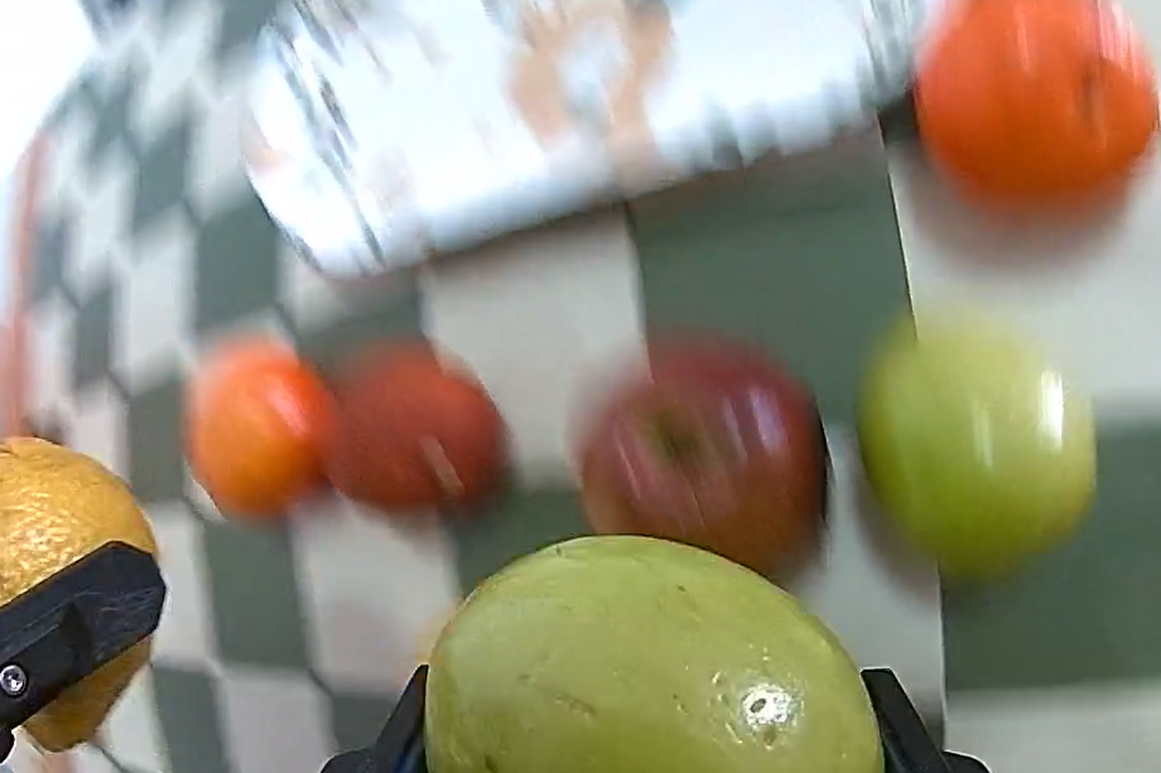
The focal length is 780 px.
Operator: Would the smooth green fruit at [634, 711] take up less of the picture if it were relocated to the red-brown citrus's position?
Robot: yes
Operator: Which of the smooth green fruit at [634, 711] or the green apple at [974, 440] could a straight wire from the camera reach using the shorter length?
Robot: the smooth green fruit
Operator: For a person facing the camera, which one is on their right, the red-brown citrus or the small orange at [1037, 75]?
Robot: the red-brown citrus
Operator: Which direction, right or left, must x grow across the image so that the red-brown citrus gets a smaller x than the smooth green fruit at [634, 711]?
Robot: right
Operator: Sweeping the red apple at [703, 447] closer to the green apple at [974, 440]: fingers go on which side of the red apple at [703, 447], left or right, in the camera view?
Robot: left
Operator: If the red apple at [703, 447] were moved to the other side of the green apple at [974, 440], which way would it travel in the picture, right or left?
Robot: right
